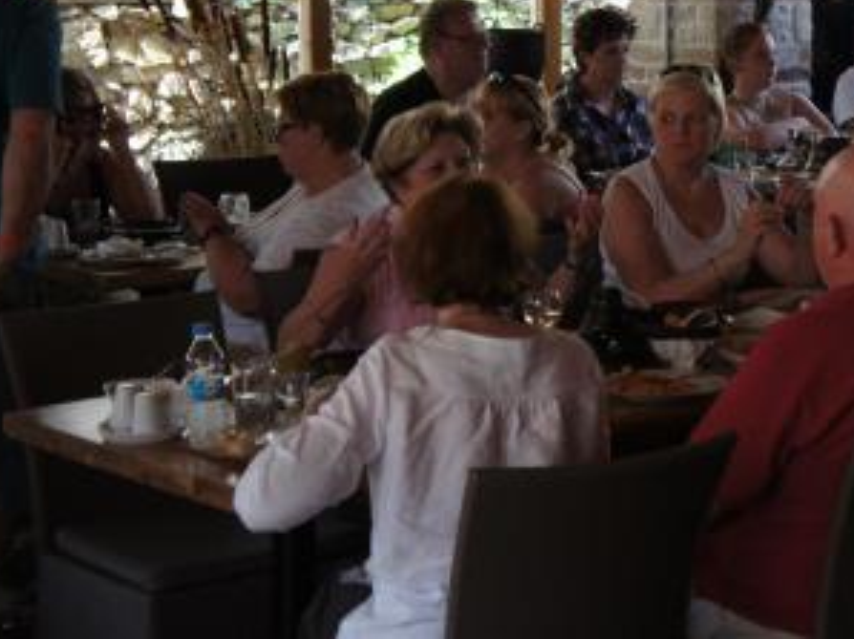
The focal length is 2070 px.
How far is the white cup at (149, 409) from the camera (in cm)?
356.1
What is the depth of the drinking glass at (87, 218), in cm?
616.4
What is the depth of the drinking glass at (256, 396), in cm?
359.6
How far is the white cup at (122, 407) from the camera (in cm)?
360.7
